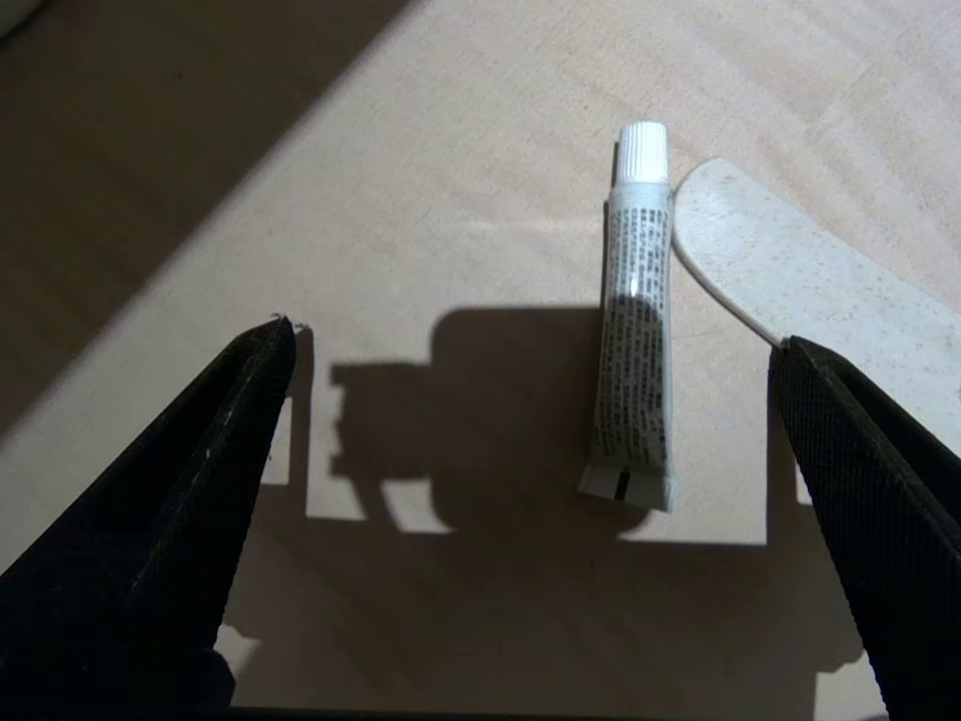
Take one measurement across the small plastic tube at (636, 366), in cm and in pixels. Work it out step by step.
Real size ≈ 7.2 cm
Edge pixels: (624, 503), (659, 123)
Size in pixels = sqrt((659 - 624)^2 + (503 - 123)^2) = 382 px
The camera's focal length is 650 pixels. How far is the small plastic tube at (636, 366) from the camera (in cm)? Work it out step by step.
Depth = focal length * real size / size in pixels = 650 * 7.2 / 382 = 12.3 cm
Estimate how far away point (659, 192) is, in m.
0.12
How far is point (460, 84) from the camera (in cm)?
12.9
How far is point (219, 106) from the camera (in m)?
0.13
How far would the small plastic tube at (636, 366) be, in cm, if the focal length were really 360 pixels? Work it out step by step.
Depth = focal length * real size / size in pixels = 360 * 7.2 / 382 = 6.8 cm
